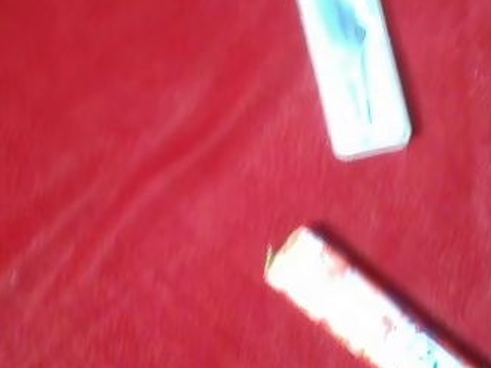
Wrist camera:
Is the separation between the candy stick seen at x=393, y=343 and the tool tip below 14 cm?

No

